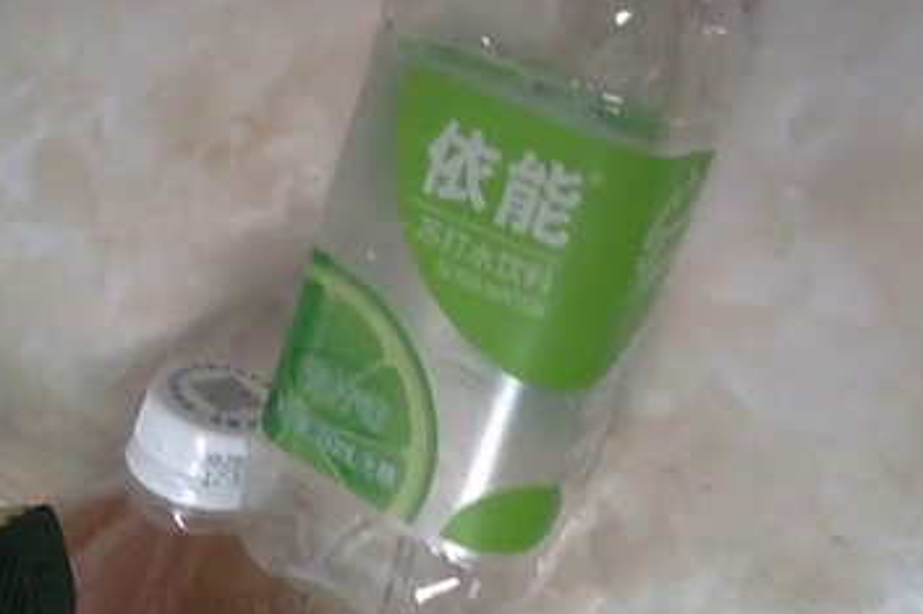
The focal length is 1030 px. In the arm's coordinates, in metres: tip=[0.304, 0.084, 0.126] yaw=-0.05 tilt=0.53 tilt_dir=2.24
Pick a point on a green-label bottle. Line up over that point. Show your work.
Green-label bottle: pixel (500, 252)
Spot straight below the gripper: (778, 316)
Error right in the picture ≈ -0.033 m
Error up in the picture ≈ 0.018 m
Picture right, in the arm's axes = (cos(yaw), sin(yaw)) = (cos(-0.05), sin(-0.05)) = (0.999, -0.050)
Picture up, in the arm's axes = (-sin(yaw), cos(yaw)) = (0.050, 0.999)
Move = error right * picture right + error up * picture up = -0.033 * (0.999, -0.050) + 0.018 * (0.050, 0.999) = (-0.032, 0.020) m
Target = tip + move = (0.304, 0.084) + (-0.032, 0.020) = (0.272, 0.104) m
Length of the move = sqrt((-0.032)^2 + 0.020^2) = 0.038 m
Lined up already (within 0.02 m)? 0.038 >= 0.02, so no
